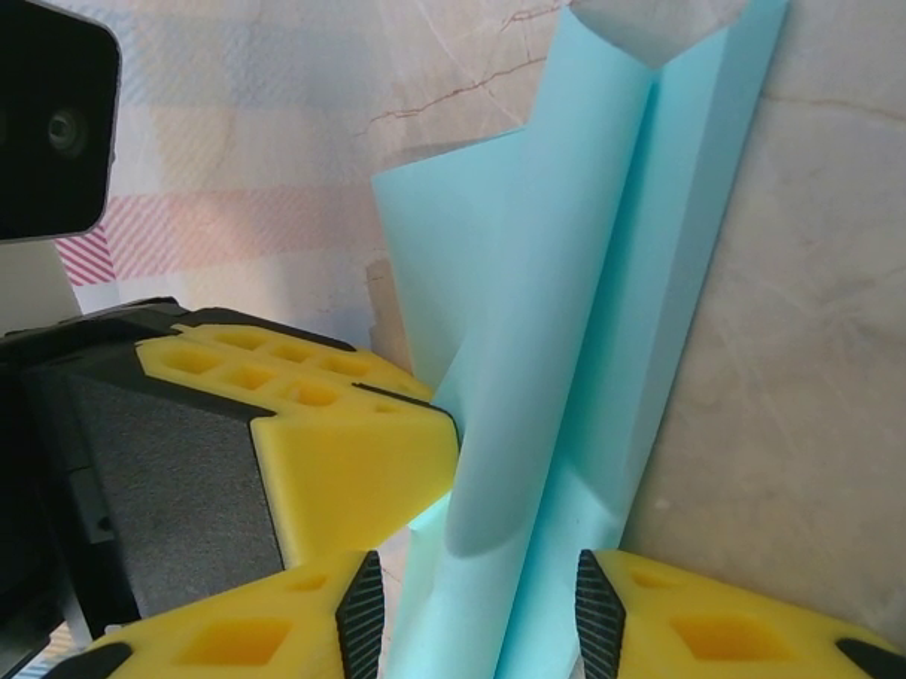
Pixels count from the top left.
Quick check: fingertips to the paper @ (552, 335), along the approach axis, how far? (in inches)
It's 0.2 inches.
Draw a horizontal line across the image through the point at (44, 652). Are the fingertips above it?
Yes.
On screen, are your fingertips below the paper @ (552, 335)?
Yes.
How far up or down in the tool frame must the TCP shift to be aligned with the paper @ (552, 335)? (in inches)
Shift 1.6 inches up.
